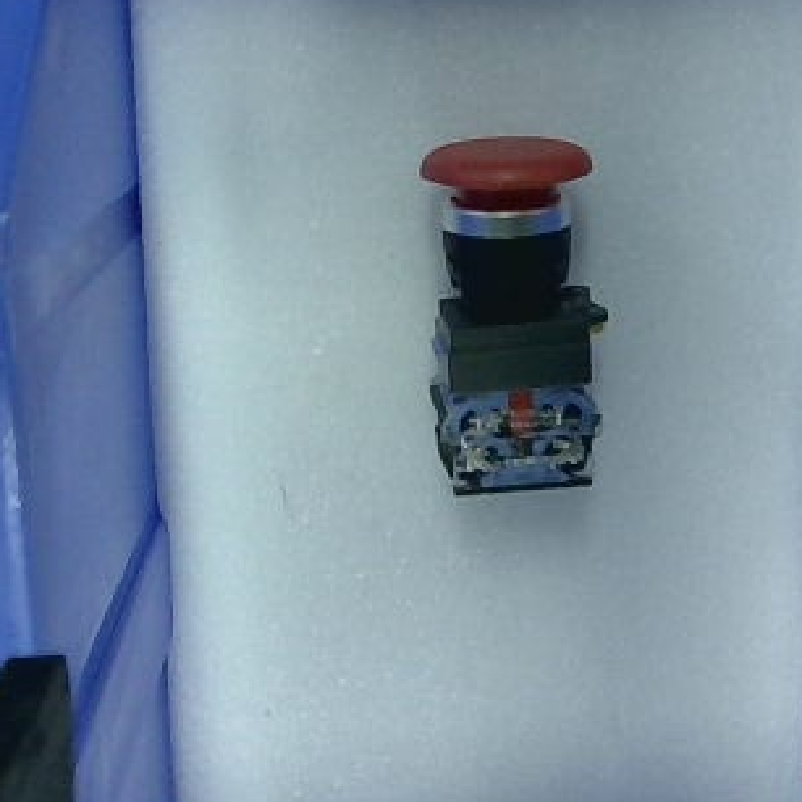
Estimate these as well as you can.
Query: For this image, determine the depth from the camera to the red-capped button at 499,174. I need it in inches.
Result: ~10.5in
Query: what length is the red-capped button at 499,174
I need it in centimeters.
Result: ~3.7cm
